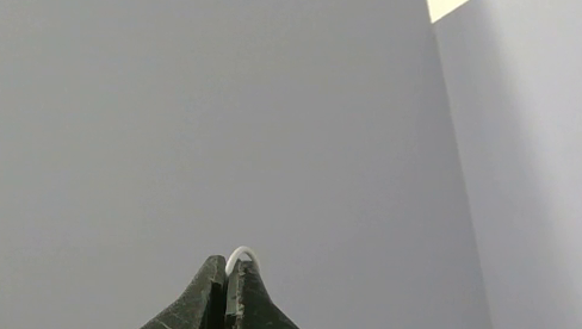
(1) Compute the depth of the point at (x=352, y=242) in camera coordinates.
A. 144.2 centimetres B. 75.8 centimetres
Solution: B
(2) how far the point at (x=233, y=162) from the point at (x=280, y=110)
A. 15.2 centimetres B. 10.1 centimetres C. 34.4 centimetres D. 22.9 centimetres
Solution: B
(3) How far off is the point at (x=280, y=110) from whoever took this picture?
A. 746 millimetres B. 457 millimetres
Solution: A
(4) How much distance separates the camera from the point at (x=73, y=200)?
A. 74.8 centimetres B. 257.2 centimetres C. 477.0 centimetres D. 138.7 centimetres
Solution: A
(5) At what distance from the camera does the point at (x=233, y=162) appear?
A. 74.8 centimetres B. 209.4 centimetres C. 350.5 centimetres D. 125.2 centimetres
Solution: A
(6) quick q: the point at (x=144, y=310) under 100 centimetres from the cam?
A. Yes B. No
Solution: A
